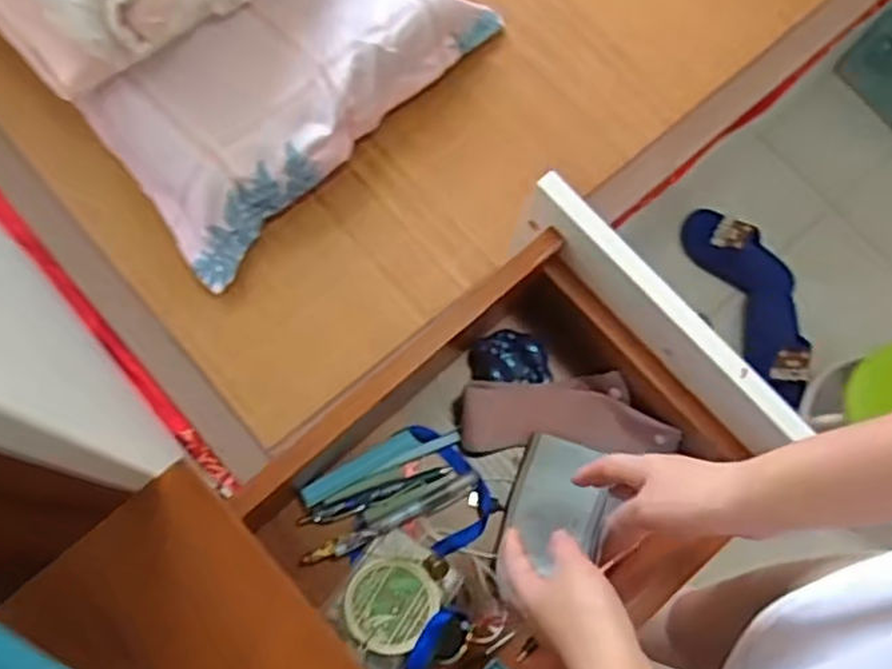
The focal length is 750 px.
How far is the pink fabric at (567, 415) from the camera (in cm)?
67.6
